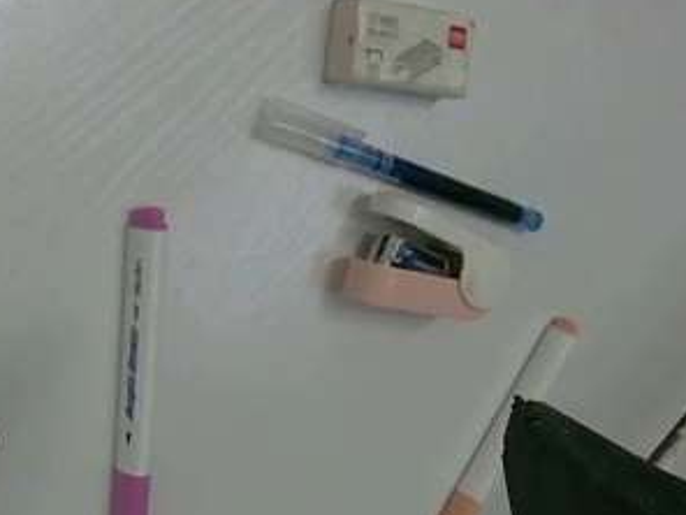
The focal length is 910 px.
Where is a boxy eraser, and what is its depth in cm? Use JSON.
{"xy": [397, 47], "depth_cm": 32.6}
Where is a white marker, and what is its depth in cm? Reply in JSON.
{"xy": [135, 379], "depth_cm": 31.1}
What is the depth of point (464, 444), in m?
0.403
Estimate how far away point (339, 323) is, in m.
0.356
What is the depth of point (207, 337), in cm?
32.8
